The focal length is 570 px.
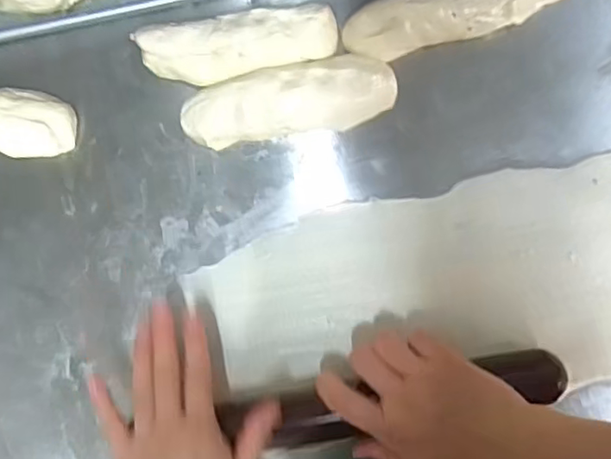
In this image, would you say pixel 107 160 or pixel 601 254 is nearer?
pixel 601 254

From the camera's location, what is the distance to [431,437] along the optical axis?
36.0cm

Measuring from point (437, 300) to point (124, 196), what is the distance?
26.4 centimetres

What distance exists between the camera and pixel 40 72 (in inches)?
18.60

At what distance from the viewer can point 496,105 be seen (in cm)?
44.4

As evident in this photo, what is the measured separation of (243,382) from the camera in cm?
44.4

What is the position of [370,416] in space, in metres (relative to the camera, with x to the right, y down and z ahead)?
(0.044, 0.125, 0.383)

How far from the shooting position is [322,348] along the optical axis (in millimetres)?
445

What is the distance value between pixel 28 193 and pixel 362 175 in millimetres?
278

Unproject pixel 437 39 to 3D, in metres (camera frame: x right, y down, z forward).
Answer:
(0.099, -0.143, 0.429)

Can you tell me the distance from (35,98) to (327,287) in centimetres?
28.0

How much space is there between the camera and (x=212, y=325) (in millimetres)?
455

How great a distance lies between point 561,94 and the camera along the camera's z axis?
434mm

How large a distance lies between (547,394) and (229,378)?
0.232 meters

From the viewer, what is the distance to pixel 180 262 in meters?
0.458

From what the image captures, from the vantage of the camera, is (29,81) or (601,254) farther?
(29,81)

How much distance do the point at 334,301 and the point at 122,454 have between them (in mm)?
188

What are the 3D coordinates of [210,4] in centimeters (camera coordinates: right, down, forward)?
(-7.6, -18.0, 45.8)

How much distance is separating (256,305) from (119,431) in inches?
5.24

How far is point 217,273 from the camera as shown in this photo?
0.455 metres
